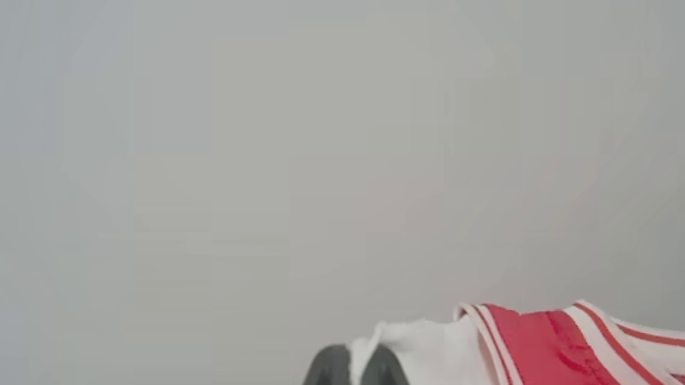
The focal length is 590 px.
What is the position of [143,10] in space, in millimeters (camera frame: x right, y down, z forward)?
(-121, -109, 393)

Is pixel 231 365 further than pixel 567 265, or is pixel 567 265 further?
pixel 567 265

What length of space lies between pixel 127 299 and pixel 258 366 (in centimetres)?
14.2

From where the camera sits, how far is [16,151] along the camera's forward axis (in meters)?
0.408

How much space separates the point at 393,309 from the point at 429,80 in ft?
0.713

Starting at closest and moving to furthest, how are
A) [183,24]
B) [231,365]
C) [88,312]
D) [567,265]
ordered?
[183,24]
[88,312]
[231,365]
[567,265]

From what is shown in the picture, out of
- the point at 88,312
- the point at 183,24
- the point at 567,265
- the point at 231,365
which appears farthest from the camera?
the point at 567,265

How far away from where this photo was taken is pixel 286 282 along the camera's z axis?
51.6cm

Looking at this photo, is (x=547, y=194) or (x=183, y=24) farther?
(x=547, y=194)

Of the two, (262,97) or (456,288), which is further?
(456,288)

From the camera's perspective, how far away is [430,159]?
0.499 m

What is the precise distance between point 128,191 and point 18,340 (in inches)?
6.35

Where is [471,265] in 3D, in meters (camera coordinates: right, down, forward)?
(0.125, 0.070, 0.568)

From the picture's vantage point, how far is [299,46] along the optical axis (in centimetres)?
43.0

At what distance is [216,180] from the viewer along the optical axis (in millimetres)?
455

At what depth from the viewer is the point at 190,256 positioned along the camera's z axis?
47.7 cm

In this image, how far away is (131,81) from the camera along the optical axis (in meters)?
0.409

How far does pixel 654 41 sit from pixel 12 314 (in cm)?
55.9

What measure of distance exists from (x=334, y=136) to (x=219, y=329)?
199mm

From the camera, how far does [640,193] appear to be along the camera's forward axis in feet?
1.923

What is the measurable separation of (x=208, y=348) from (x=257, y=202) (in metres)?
0.150

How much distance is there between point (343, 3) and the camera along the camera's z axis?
0.424 metres

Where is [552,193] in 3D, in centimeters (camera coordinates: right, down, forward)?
(19.5, 0.1, 55.3)
